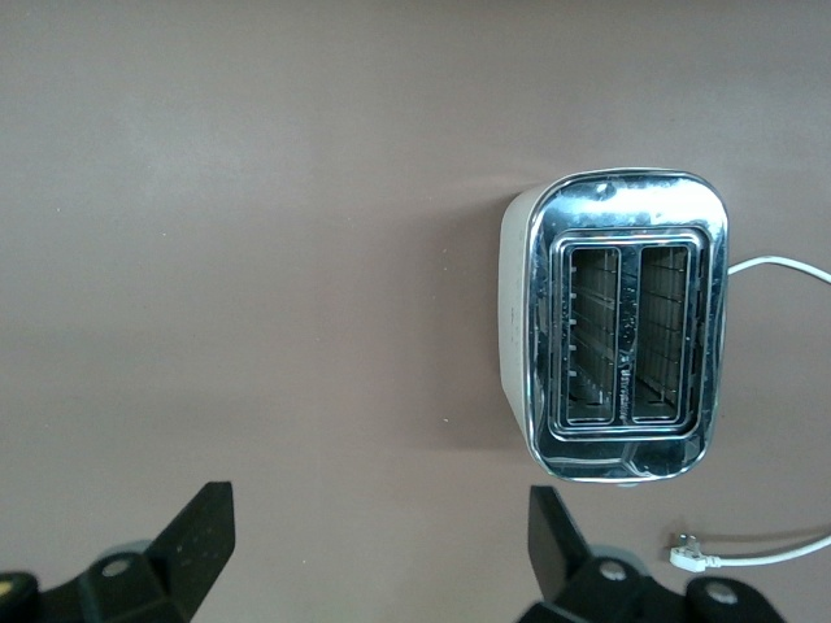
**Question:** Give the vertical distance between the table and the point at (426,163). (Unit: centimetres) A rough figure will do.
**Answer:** 0

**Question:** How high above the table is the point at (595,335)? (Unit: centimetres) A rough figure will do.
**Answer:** 15

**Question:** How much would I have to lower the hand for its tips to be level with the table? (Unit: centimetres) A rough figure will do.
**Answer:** 41

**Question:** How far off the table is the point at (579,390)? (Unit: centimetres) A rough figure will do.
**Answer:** 16

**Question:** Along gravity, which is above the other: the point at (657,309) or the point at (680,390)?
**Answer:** point at (680,390)

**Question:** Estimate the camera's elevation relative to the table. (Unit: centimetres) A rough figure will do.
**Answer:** 56

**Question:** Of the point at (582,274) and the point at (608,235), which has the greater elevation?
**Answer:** point at (608,235)

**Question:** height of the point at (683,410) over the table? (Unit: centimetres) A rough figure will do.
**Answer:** 18

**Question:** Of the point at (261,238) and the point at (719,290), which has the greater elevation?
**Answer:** point at (719,290)

